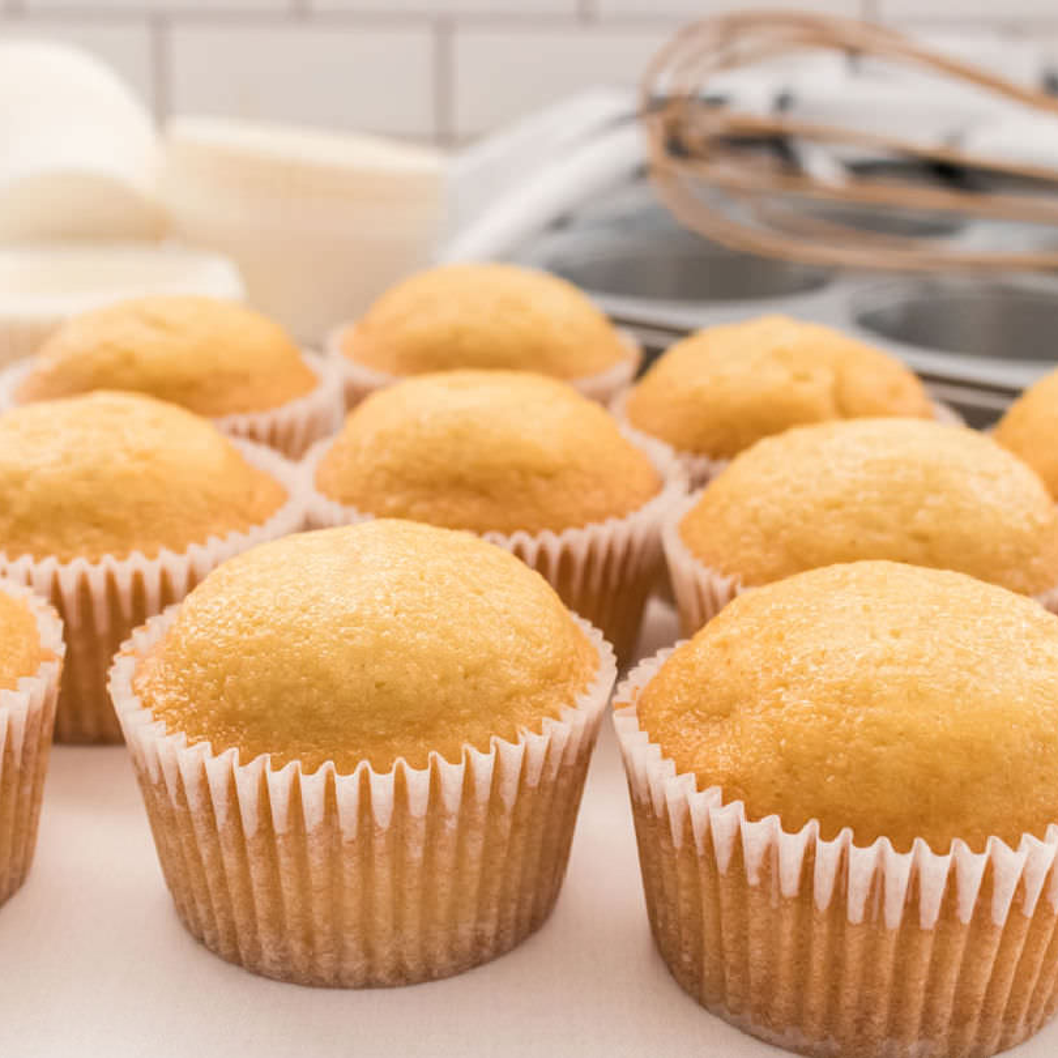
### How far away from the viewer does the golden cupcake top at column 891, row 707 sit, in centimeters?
approx. 33.8 centimeters

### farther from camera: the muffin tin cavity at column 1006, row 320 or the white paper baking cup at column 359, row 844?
the muffin tin cavity

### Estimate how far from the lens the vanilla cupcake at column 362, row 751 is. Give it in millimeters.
approx. 349 millimeters

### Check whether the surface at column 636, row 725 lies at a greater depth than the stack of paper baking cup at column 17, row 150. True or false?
false

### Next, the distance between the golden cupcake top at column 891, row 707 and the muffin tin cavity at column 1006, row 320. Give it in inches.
approx. 9.2 inches

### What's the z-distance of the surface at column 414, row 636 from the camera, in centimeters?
approx. 35.5 centimeters

